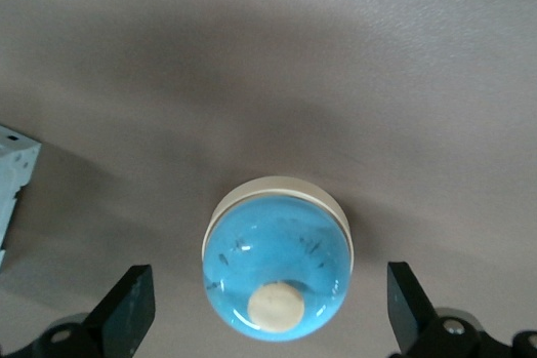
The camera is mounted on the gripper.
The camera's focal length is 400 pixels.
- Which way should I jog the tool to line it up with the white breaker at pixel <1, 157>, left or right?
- left
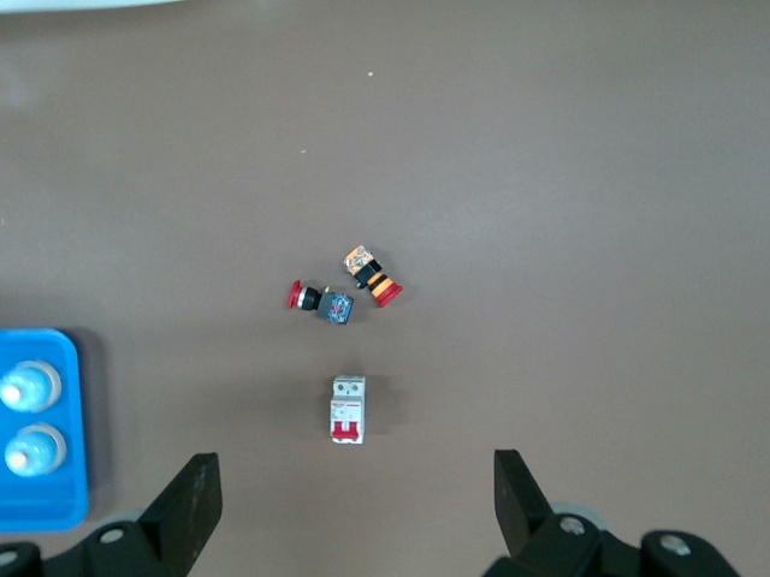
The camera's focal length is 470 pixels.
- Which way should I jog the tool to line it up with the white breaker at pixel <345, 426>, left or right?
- left
